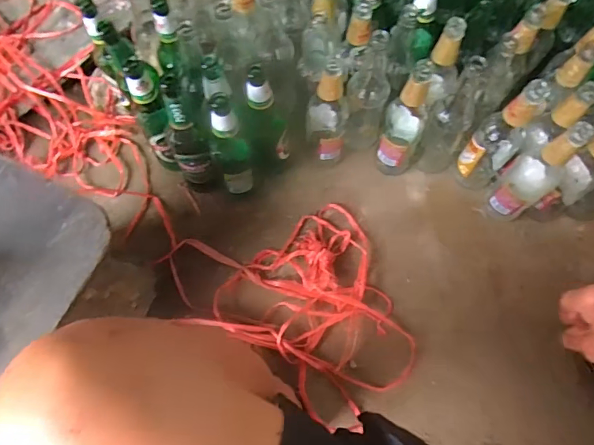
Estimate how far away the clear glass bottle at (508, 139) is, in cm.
72.5
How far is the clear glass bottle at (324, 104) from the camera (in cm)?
75.6
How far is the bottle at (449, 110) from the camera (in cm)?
73.4
